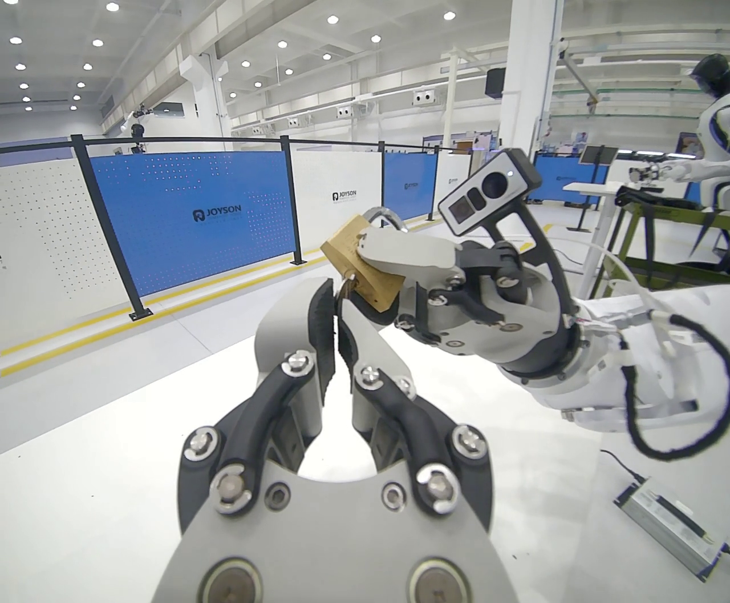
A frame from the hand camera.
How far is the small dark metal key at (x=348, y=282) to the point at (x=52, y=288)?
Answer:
2.26 meters or so.
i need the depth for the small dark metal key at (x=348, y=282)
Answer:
0.14 meters.
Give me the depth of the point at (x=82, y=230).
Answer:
1.56 meters from the camera.
